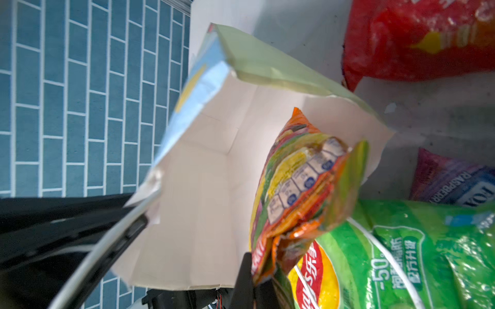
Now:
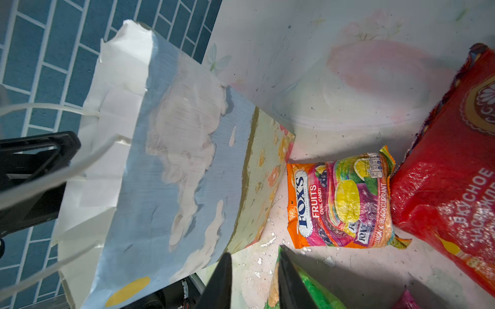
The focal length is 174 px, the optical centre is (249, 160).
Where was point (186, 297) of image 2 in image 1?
[217, 288]
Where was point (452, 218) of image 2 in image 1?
[409, 5]
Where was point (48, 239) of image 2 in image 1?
hidden
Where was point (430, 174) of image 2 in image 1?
out of view
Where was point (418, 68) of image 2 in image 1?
out of view
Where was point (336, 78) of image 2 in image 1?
[283, 3]
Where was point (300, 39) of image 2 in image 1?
out of view
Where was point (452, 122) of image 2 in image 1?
out of view
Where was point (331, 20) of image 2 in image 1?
out of view
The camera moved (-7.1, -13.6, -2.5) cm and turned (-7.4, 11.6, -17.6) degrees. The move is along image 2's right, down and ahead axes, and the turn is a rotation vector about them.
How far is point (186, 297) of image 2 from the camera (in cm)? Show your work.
Match in image 1: (217, 288)
Lens distortion: small, but non-square pixels can throw off triangulation
Estimated depth ~ 41.7 cm
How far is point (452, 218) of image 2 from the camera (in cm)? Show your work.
Match in image 1: (409, 5)
Lens distortion: small, but non-square pixels can throw off triangulation
Estimated depth ~ 16.1 cm
